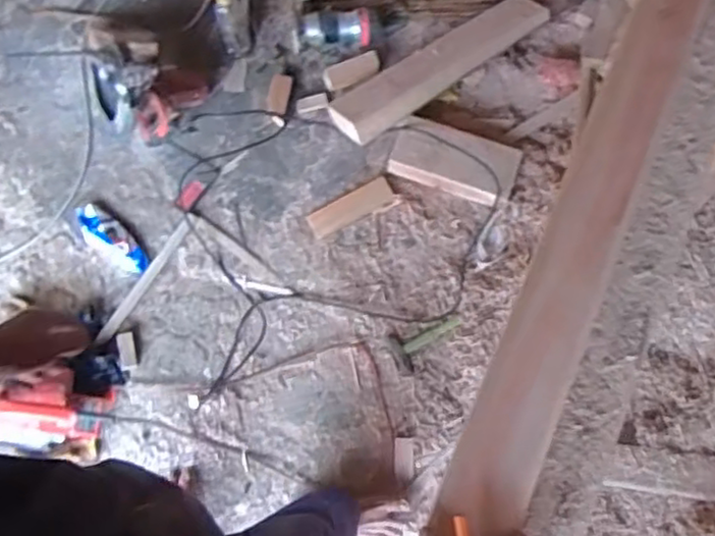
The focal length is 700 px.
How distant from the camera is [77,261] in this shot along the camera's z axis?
4.809 feet

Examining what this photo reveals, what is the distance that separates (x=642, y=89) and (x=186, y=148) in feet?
3.35

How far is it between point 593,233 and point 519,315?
4.61 inches

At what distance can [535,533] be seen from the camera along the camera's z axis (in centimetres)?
68.4

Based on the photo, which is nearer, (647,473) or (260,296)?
(647,473)

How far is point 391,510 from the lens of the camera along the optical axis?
4.201 ft

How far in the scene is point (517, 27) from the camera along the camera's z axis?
1.54 metres

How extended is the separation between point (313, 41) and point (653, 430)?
42.68 inches

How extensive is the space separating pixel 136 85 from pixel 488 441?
1036 mm

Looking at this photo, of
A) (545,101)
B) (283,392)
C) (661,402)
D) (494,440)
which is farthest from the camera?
(545,101)

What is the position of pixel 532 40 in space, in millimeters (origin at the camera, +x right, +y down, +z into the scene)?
(402, -524, 1608)

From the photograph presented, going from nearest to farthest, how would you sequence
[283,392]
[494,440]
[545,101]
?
1. [494,440]
2. [283,392]
3. [545,101]

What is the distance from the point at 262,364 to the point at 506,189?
62.5 centimetres

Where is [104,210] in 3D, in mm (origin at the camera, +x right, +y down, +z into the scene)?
(-545, -124, 1506)

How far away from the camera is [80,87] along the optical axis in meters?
1.58

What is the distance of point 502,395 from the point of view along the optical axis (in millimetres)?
693

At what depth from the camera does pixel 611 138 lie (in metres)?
0.77

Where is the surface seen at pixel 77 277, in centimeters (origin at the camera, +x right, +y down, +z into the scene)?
(-58.3, 2.0, 145.7)

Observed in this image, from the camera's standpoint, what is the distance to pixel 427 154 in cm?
147.8

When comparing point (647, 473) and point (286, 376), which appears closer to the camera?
point (647, 473)

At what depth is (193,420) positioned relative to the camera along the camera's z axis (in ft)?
4.54

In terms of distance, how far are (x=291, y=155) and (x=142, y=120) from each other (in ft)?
1.09

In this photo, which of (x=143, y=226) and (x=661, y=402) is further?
(x=143, y=226)
